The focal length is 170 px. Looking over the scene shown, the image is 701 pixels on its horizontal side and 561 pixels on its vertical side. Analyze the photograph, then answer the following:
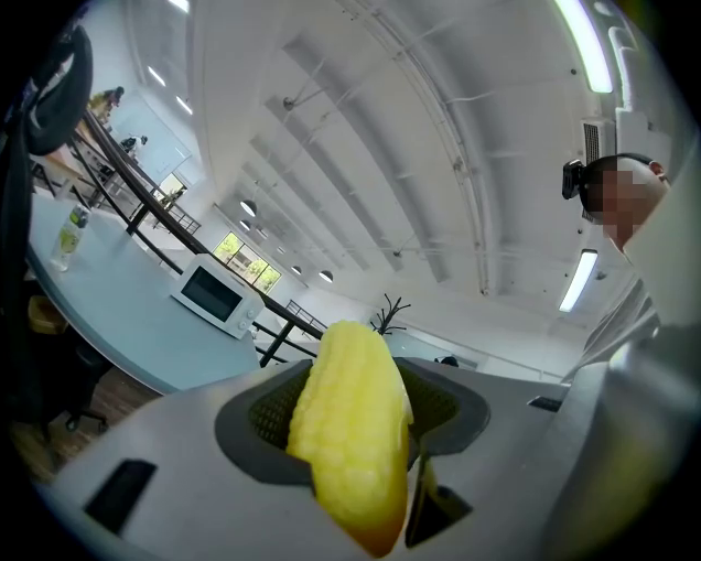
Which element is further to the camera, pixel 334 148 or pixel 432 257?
pixel 432 257

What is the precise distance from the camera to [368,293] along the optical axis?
5.659 meters

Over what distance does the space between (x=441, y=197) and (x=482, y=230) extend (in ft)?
2.764

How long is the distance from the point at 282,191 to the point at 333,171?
2.312 metres

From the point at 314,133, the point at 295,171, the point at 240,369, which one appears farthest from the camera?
the point at 295,171

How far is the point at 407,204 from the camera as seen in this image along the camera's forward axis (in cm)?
281.2

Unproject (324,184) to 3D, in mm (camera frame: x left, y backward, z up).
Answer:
(649, -3811, 2397)

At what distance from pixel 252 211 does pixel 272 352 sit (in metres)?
3.784

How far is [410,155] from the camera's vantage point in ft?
6.862

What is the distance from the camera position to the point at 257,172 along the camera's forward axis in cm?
444.5

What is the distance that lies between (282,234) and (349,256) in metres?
3.372

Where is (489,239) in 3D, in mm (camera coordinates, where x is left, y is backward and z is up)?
(-2103, -2053, 617)

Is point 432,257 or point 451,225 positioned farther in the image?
point 432,257

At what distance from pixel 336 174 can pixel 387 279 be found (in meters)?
3.526

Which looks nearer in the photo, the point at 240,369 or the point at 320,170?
the point at 240,369

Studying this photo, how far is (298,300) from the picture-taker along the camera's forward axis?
290.41 inches

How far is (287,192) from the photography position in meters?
4.672

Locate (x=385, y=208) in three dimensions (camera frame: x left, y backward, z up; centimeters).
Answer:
(-75.5, -343.8, 156.7)

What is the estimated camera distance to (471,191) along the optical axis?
169.8cm

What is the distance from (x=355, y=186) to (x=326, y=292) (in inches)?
180.05

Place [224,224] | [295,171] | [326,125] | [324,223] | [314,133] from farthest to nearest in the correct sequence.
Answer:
[224,224] > [324,223] > [295,171] > [314,133] > [326,125]

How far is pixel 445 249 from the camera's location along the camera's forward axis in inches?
124.02

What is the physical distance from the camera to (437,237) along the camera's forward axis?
10.392 ft
